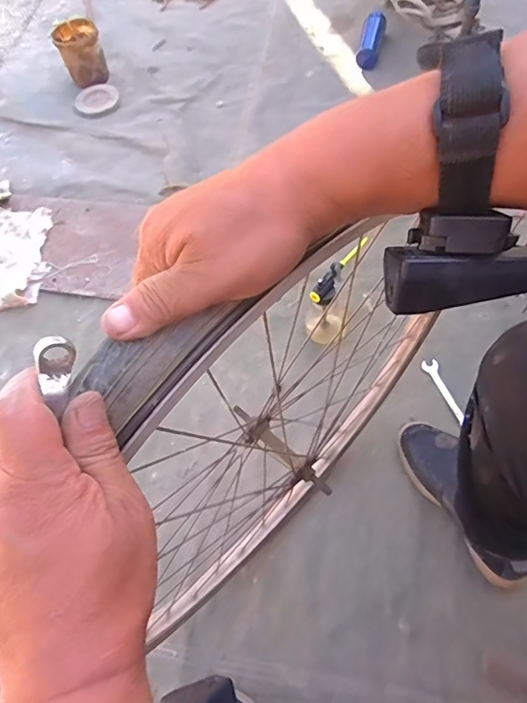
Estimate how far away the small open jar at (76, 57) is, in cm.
135.8
